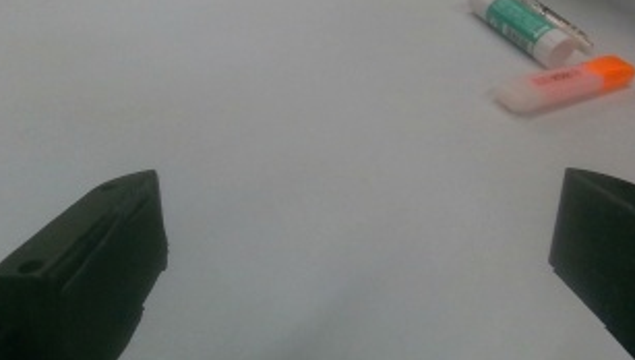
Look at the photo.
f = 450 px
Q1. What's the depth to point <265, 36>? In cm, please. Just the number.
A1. 30.6

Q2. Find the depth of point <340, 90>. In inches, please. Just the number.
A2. 10.7

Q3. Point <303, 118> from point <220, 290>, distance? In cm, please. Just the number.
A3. 11.2

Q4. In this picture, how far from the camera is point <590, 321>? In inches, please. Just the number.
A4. 7.0

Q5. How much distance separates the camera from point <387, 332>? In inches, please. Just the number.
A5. 6.5

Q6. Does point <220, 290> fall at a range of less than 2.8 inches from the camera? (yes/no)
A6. No

